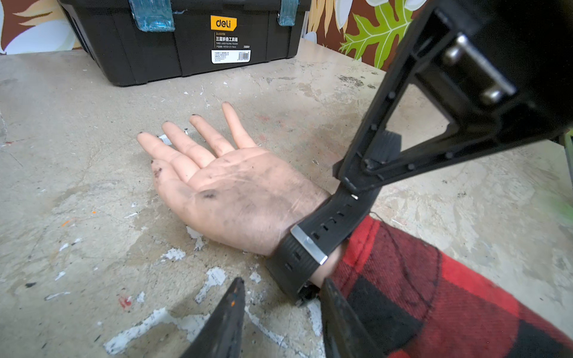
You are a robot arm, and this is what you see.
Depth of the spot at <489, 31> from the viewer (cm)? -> roughly 6.9 cm
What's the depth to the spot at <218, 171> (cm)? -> roughly 14.8 cm
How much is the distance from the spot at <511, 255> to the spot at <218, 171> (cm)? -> roughly 27.6 cm
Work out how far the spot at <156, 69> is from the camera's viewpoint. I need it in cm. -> roughly 30.9 cm
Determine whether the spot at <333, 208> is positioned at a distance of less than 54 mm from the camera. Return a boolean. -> false
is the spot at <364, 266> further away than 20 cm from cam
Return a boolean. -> false
